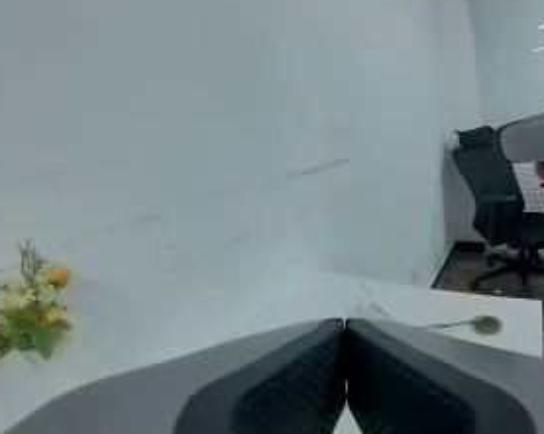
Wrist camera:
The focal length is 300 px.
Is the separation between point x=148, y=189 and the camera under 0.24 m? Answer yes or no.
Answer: No
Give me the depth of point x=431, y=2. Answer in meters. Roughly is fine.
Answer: Around 1.67 m
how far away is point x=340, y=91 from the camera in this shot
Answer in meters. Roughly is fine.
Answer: Around 0.91 m
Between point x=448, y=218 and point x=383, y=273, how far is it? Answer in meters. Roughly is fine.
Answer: Around 1.23 m
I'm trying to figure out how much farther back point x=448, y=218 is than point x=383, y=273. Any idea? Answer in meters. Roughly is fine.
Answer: Around 0.83 m
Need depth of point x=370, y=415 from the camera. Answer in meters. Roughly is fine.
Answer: Around 0.09 m
